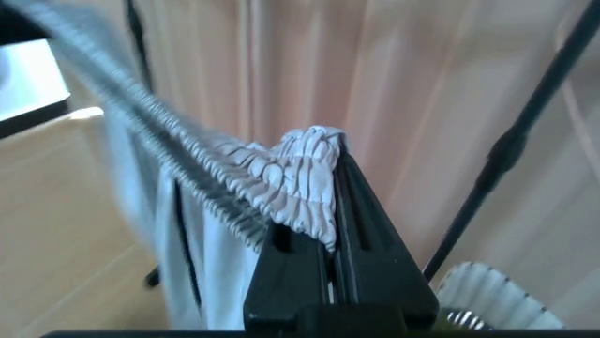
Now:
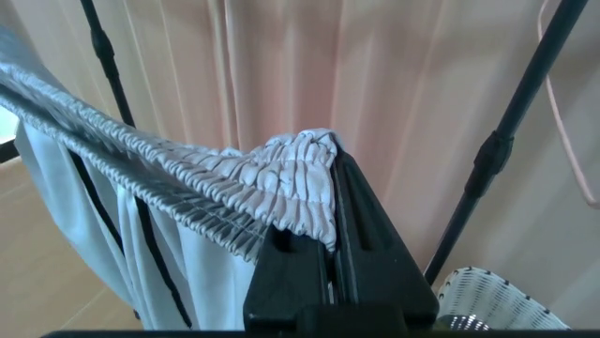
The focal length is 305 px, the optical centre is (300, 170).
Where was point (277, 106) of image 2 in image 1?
[296, 94]
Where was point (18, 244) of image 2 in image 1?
[38, 210]
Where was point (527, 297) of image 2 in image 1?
[526, 294]
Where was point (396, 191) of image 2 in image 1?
[406, 184]
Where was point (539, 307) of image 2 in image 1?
[537, 305]
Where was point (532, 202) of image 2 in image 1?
[540, 204]
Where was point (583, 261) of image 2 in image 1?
[585, 266]
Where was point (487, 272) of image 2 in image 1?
[489, 268]
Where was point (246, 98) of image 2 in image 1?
[266, 83]
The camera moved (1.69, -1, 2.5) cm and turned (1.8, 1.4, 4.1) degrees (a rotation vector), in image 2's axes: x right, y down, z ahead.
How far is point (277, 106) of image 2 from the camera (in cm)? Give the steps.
In image 1: (296, 94)
Lens distortion: small
Corrected for the turn = (296, 94) rotated by (-1.8, -1.4, -4.1) degrees = (284, 105)
Shift in x = 284 - 277 = 7 px, too small to triangulate
Estimated depth ≈ 81.5 cm
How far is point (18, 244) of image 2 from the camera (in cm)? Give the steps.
In image 1: (38, 210)
Lens distortion: too large to triangulate
Estimated depth ≈ 120.0 cm
